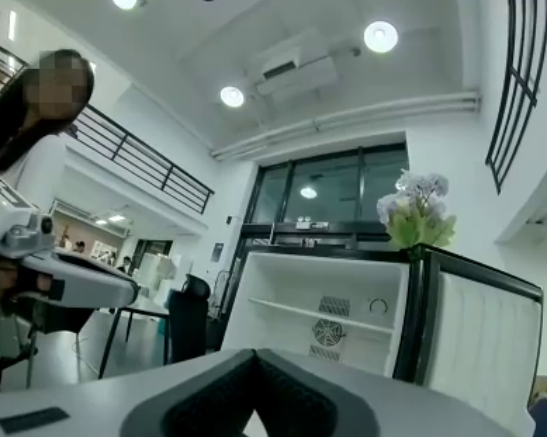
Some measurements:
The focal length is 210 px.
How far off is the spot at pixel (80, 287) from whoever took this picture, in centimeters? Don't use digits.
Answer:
thirteen centimetres
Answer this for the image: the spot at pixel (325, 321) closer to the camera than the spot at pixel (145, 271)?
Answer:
yes
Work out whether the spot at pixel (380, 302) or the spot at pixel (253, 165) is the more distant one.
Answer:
the spot at pixel (253, 165)
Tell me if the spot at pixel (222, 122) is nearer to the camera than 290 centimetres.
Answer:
no
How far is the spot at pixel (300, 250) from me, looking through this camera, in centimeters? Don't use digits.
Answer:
forty-nine centimetres
